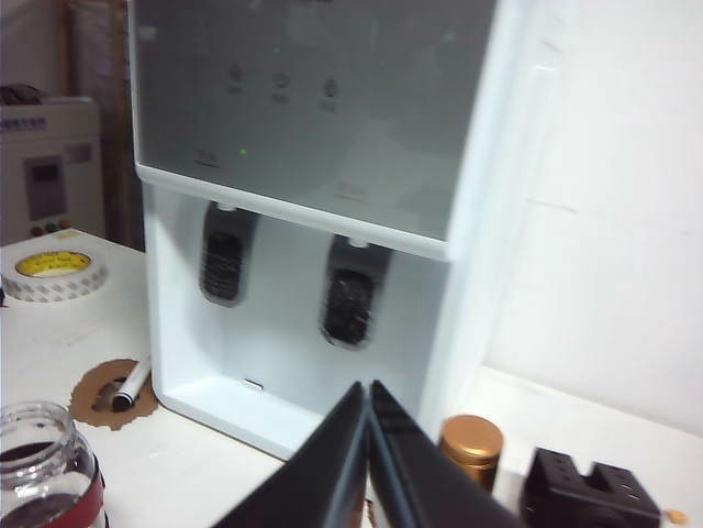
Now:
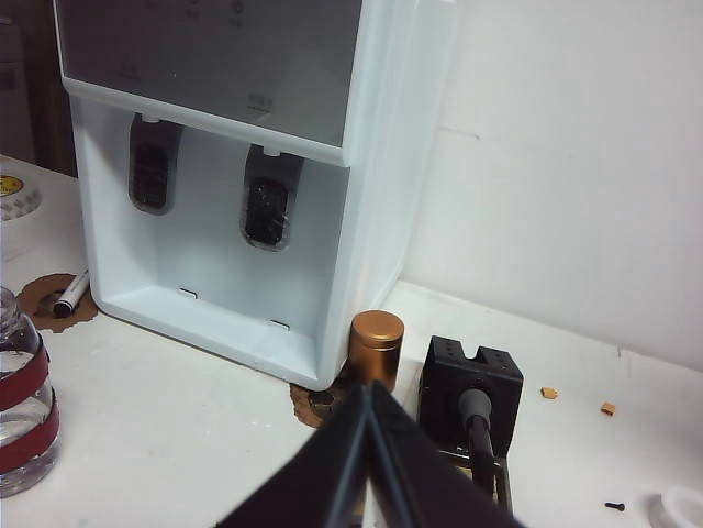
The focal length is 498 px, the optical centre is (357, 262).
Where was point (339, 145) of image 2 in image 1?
[443, 239]
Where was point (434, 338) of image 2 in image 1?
[539, 451]
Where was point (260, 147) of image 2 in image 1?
[346, 238]
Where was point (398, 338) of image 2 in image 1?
[496, 453]
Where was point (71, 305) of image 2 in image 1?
[131, 397]
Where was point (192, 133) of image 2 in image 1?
[270, 222]
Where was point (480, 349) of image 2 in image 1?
[598, 467]
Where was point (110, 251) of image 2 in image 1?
[175, 341]
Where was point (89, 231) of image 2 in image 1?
[155, 321]
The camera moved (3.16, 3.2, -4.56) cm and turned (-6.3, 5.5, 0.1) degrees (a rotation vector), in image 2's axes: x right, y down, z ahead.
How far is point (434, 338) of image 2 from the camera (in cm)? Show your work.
In image 1: (539, 451)
Lens distortion: small
With the camera's turn undone = (539, 451) rotated by (6.3, -5.5, -0.1) degrees = (482, 386)
Parallax in x = 482 - 434 = 48 px
Pixels from centre = 482 - 357 = 125 px
Depth = (focal length · move right - pixels from centre · move ahead) / parallax = (498 · 3.16 - 125 · (-4.56)) / 48 = (1573.68 - (-570)) / 48 = 2143.68 / 48 = 44.7 cm
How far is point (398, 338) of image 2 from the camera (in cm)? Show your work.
In image 1: (496, 453)
Lens distortion: small
With the camera's turn undone = (496, 453) rotated by (6.3, -5.5, -0.1) degrees = (442, 389)
Parallax in y = 389 - 338 = 51 px
Pixels from centre = 389 - 262 = 127 px
Depth = (focal length · move down - pixels from centre · move ahead) / parallax = (498 · 3.2 - 127 · (-4.56)) / 51 = (1593.6 - (-579.12)) / 51 = 2172.72 / 51 = 42.6 cm
